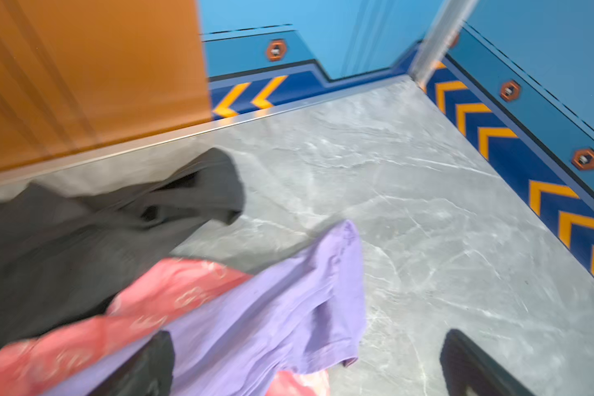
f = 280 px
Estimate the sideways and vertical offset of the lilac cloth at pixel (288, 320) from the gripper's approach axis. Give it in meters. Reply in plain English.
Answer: Aligning the claw with the lilac cloth at pixel (288, 320) in the tool frame takes 0.024 m to the left and 0.183 m down.
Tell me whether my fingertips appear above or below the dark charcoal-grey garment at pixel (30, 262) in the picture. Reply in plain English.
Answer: The fingertips appear below the dark charcoal-grey garment at pixel (30, 262) in the picture.
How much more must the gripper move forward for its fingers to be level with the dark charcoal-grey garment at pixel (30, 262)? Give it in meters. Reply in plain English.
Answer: Depth-wise, along the approach, the dark charcoal-grey garment lies in front of the fingers by 0.189 m.
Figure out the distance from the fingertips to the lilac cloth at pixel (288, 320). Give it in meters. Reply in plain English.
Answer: Measured from the fingertips, the lilac cloth is 0.245 m away.
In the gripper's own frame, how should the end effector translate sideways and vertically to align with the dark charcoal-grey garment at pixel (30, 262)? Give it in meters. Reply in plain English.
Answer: To center the dark charcoal-grey garment at pixel (30, 262) on the tool axis, the gripper moves 0.317 m to the left and 0.124 m down.
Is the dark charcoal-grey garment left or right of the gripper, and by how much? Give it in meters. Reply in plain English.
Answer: Compared with the fingertips, the dark charcoal-grey garment sits off to the side by 0.317 m to the left.
